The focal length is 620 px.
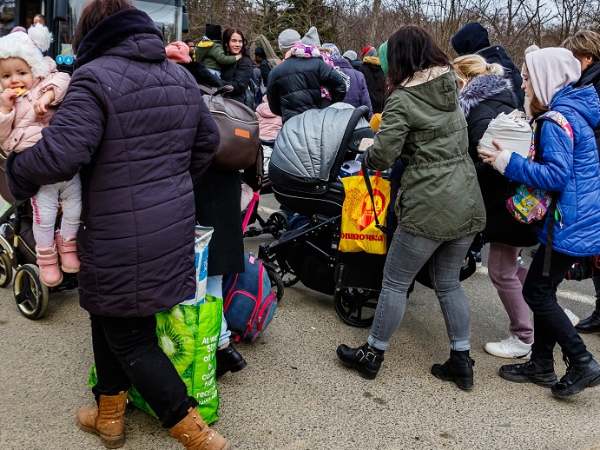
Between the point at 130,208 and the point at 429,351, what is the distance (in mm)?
2410

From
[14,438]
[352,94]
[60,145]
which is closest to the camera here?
[60,145]

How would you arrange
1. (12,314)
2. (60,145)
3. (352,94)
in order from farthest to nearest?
(352,94)
(12,314)
(60,145)

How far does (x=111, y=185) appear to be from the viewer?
2358 millimetres

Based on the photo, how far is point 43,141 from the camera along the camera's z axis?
7.43 ft

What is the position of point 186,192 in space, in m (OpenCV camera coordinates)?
(-0.48, -0.14, 2.59)

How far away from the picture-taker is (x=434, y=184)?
3354mm

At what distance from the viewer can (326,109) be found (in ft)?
14.4

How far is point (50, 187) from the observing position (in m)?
2.84

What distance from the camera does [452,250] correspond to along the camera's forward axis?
354cm

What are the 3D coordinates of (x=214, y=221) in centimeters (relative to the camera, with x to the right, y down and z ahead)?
(-46, -2, 328)

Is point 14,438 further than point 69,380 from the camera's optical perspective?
No

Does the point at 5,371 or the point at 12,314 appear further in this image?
the point at 12,314

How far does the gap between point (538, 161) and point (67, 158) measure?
2.45 metres

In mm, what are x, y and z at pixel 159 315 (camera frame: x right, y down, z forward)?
(-651, 419, 2851)

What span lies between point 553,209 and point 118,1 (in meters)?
2.47

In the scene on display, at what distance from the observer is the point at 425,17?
807 inches

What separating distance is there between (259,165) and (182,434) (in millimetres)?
1896

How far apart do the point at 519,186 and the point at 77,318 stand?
2870 mm

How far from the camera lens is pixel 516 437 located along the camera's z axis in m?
3.20

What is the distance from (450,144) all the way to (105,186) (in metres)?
1.87

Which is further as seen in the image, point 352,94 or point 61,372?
point 352,94

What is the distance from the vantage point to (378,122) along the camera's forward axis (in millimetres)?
4016
